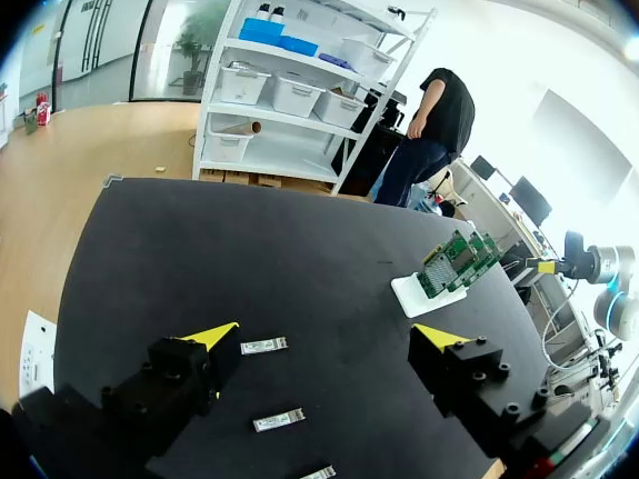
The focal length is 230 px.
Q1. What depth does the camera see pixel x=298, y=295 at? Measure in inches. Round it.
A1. Around 13 in.

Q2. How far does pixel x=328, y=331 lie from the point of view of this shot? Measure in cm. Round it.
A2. Around 30 cm.

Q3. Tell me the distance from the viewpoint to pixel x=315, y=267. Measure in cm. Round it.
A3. Around 37 cm.

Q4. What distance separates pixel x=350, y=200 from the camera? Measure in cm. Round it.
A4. Around 54 cm.

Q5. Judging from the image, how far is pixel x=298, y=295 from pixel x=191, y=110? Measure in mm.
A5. Around 2866 mm.

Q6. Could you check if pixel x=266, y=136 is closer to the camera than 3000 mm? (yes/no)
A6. Yes.

